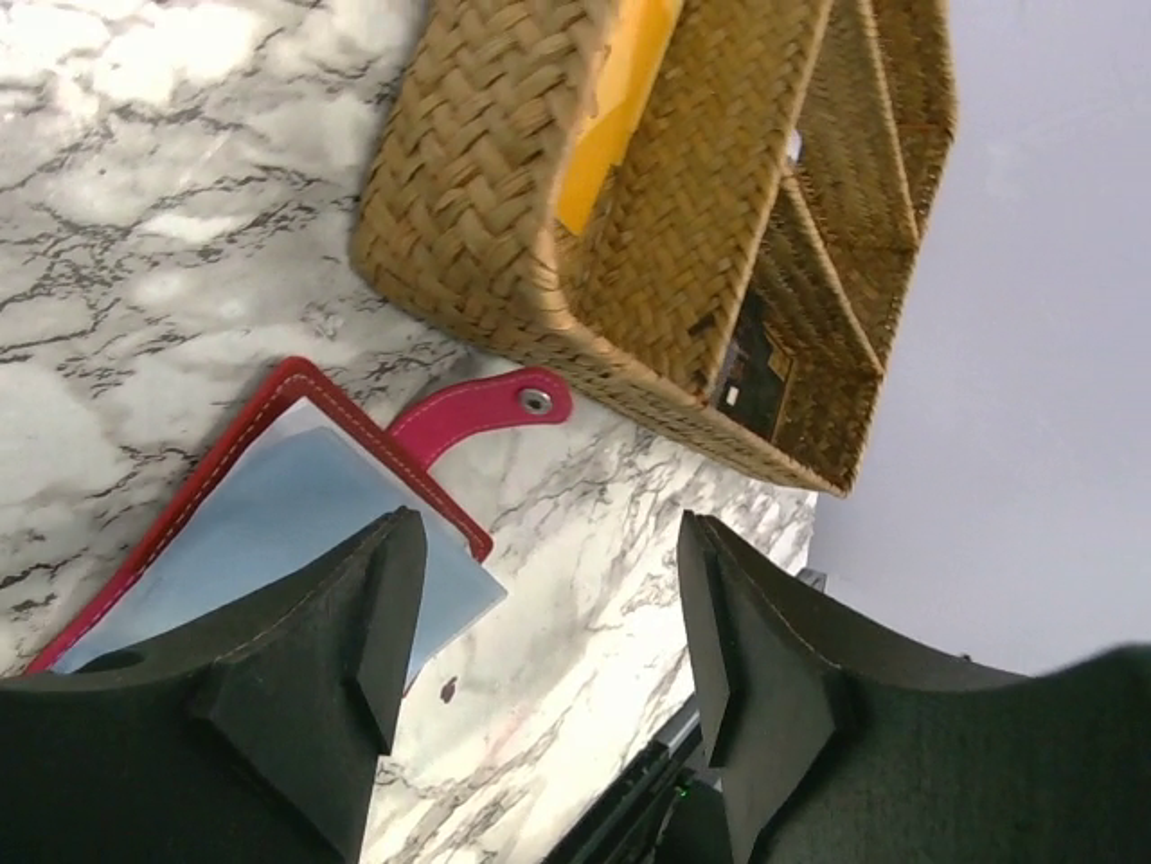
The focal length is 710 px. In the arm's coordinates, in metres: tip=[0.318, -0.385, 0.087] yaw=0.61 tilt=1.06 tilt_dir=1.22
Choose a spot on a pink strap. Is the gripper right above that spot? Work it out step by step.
Pink strap: at (529, 396)
Going straight down, the gripper lands at: (370, 471)
Gap right in the image ≈ 0.042 m
Gap up in the image ≈ 0.012 m
Image right, in the arm's axes = (cos(yaw), sin(yaw)) = (cos(0.61), sin(0.61)) = (0.820, 0.573)
Image up, in the arm's axes = (-sin(yaw), cos(yaw)) = (-0.573, 0.820)
Move = gap right × image right + gap up × image up = 0.042 × (0.820, 0.573) + 0.012 × (-0.573, 0.820) = (0.028, 0.034) m
Goal = tip + move = (0.318, -0.385) + (0.028, 0.034) = (0.346, -0.351) m
Length of the move = √(0.028² + 0.034²) = 0.044 m
Lined up (within 0.02 m)? 0.044 ≥ 0.02, so no
